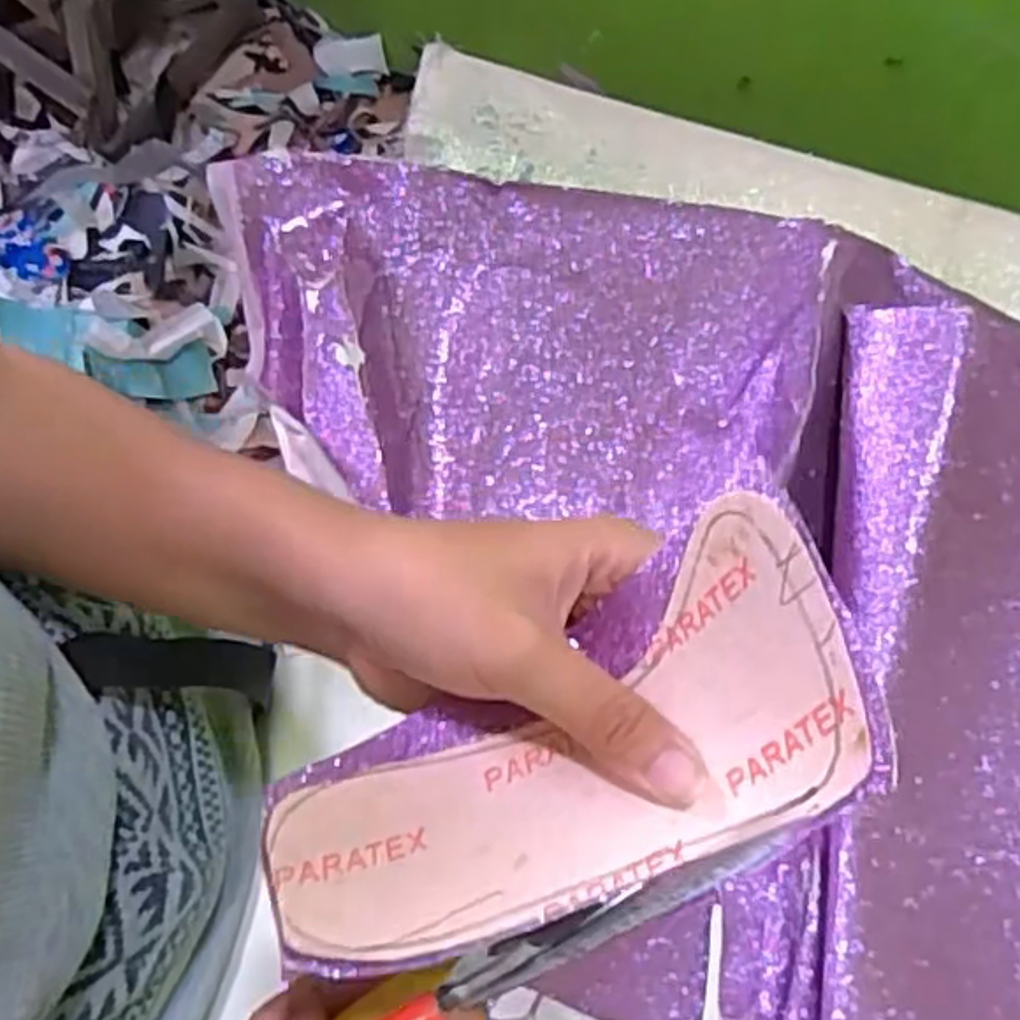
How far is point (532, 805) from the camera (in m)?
0.231
